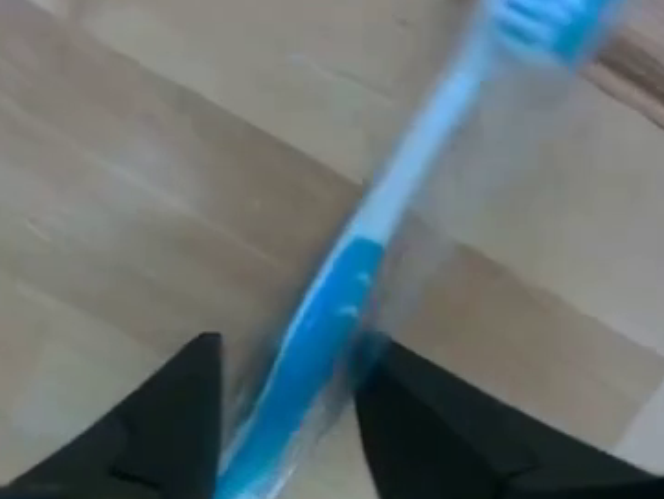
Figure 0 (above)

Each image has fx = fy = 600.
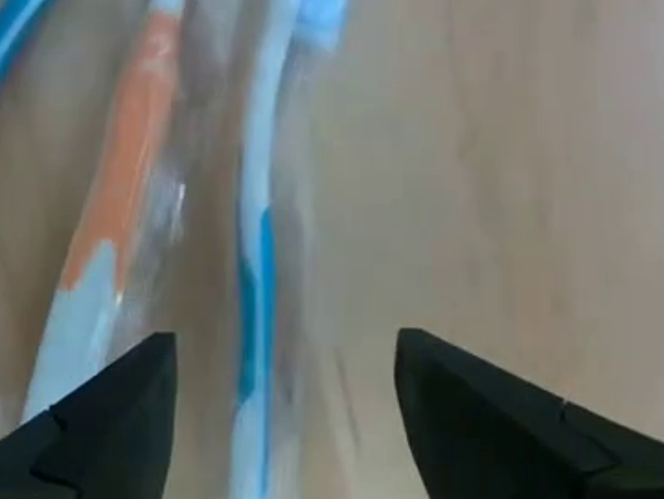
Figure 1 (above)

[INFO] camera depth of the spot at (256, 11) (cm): 12.7
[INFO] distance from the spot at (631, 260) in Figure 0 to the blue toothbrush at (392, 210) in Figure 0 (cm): 4.4
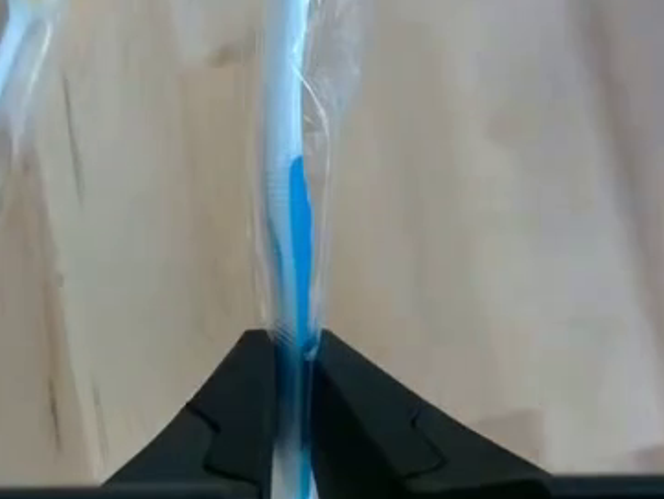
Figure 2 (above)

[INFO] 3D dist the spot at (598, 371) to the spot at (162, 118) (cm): 15.4
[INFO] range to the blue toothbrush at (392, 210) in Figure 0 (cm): 10.7
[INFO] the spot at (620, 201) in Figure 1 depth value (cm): 14.5
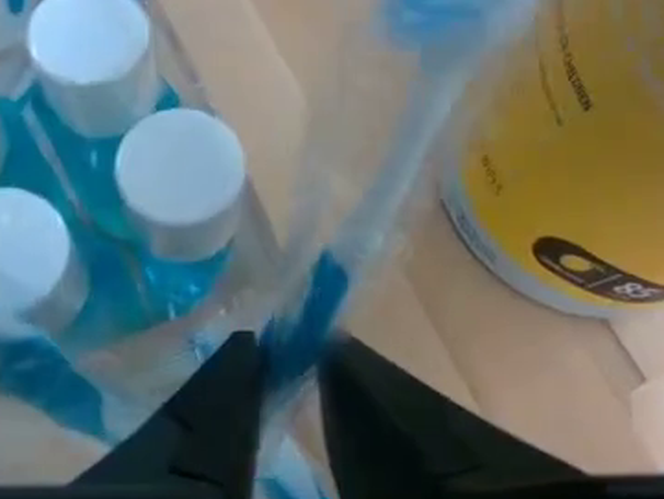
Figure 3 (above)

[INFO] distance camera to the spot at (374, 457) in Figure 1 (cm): 13.8
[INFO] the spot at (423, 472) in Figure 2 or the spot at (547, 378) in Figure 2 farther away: spot at (547, 378) in Figure 2
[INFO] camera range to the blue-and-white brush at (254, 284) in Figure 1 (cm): 12.5
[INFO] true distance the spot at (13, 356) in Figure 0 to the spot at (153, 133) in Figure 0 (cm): 4.9
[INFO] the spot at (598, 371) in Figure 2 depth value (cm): 19.8
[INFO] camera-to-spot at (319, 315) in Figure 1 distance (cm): 13.4
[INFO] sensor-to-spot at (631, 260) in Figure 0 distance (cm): 11.5
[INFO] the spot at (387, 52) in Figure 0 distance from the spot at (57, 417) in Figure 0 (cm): 8.9
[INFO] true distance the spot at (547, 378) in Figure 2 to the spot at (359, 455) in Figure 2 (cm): 13.6
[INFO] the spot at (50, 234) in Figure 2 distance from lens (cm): 16.2
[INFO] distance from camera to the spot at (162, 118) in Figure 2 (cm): 17.2
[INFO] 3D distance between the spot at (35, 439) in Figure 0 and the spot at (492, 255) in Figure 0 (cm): 9.2
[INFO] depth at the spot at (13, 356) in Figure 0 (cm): 10.4
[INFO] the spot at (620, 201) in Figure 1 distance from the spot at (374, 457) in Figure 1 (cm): 8.0
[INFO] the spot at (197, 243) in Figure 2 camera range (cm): 17.2
